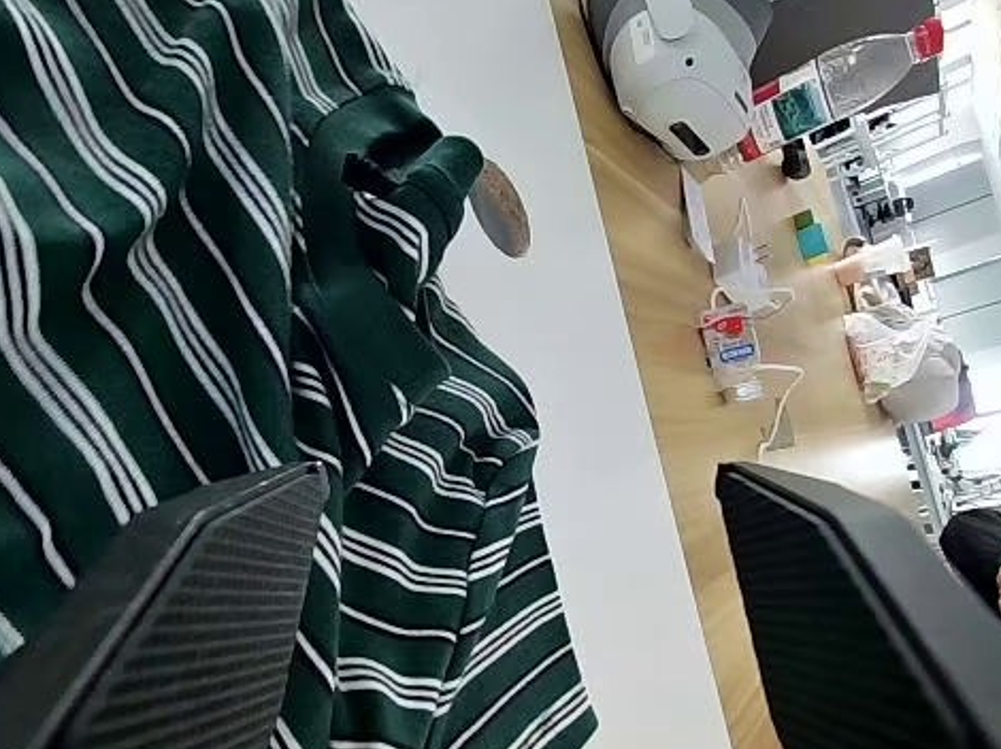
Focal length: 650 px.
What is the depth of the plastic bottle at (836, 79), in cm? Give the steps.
Real size: about 6.6 cm
Edges: (824, 52), (852, 114)
Apparent size = sqrt((852 - 824)^2 + (114 - 52)^2) = 68 px
Distance = focal length * real size / apparent size = 650 * 6.6 / 68 = 63.1 cm
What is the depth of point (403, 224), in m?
0.208
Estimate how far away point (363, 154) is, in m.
0.211
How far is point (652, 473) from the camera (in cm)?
36.9
